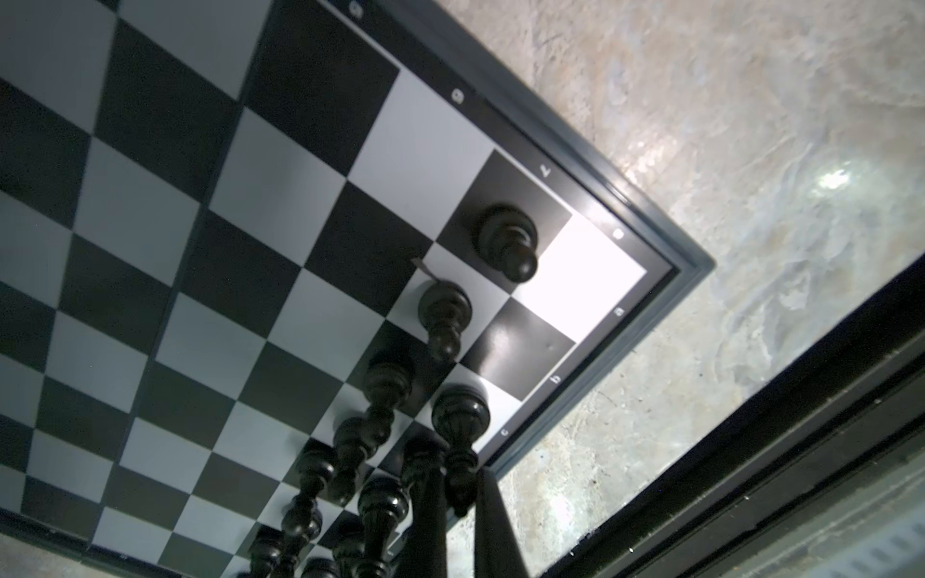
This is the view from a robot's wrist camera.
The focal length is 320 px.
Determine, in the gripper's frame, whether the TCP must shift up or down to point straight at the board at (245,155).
up

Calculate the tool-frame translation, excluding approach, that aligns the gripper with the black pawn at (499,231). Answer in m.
0.012 meters to the right and 0.064 meters up

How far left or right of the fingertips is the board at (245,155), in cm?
5.2 centimeters to the left

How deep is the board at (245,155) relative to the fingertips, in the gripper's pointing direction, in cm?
2.8 centimeters

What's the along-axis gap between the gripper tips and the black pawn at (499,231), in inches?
0.8 inches

